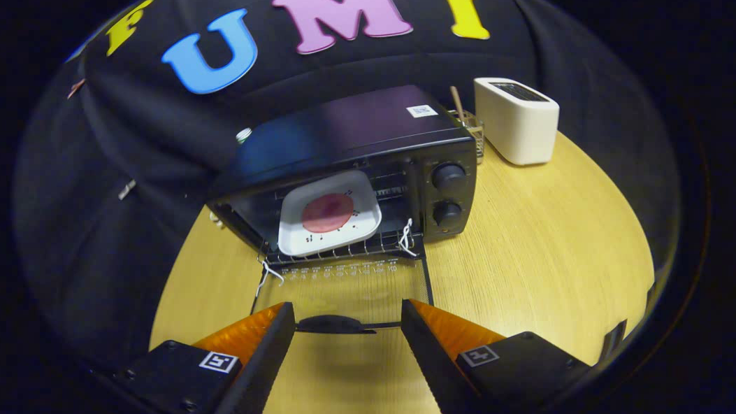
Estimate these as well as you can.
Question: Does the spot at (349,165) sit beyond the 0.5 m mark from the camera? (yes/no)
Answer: no

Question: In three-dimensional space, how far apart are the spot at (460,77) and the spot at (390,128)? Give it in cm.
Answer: ~61.6 cm

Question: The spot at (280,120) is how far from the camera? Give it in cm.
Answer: The depth is 35.3 cm.

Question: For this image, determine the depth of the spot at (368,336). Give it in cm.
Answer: Maybe 26.1 cm.

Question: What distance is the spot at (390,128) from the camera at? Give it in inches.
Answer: It's roughly 9.4 in from the lens.

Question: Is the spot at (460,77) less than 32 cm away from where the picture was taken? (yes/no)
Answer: no

